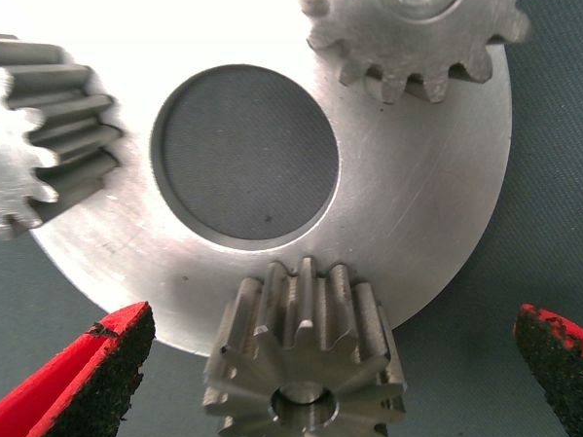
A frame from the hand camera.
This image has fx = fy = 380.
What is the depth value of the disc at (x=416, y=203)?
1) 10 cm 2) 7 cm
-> 1)
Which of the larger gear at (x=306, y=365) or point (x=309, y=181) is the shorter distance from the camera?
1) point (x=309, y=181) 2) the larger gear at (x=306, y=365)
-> 2)
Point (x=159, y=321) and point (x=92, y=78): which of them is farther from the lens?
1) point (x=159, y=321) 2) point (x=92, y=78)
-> 1)
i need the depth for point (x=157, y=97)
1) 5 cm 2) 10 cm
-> 2)
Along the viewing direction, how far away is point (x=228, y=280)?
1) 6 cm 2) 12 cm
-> 2)
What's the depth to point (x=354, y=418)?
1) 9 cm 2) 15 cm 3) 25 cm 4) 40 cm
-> 1)
